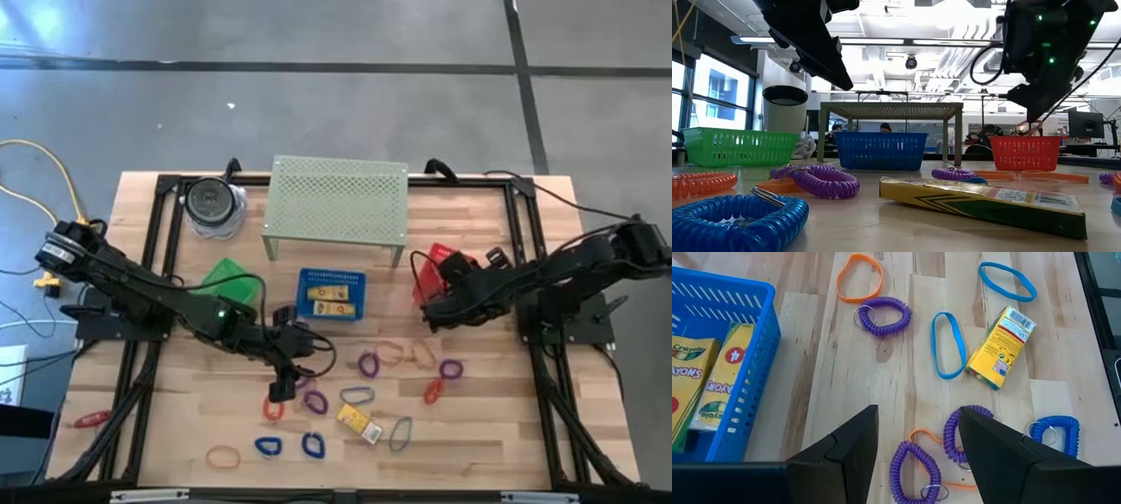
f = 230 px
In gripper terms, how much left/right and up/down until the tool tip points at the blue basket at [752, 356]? Left by 11.3cm, up by 1.6cm
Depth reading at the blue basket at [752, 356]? 15.9cm
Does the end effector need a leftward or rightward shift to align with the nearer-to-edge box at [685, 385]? Left
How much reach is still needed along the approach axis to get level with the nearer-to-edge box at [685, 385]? 7.1cm
